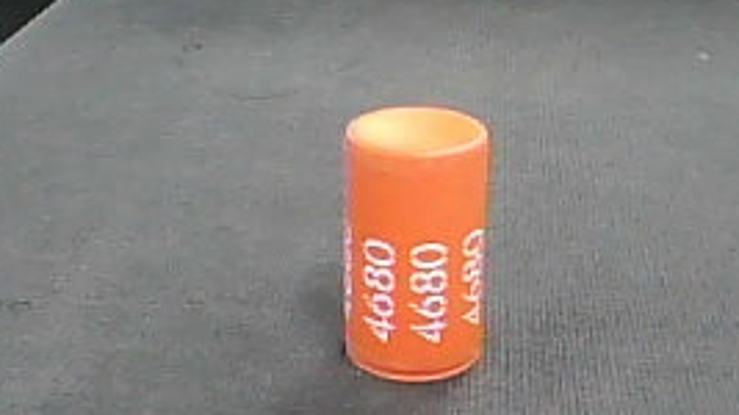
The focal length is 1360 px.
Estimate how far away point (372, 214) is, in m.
0.42
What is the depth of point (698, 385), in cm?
43.9
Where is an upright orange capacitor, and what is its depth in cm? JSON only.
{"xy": [416, 242], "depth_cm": 41.9}
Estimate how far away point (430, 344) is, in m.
0.43
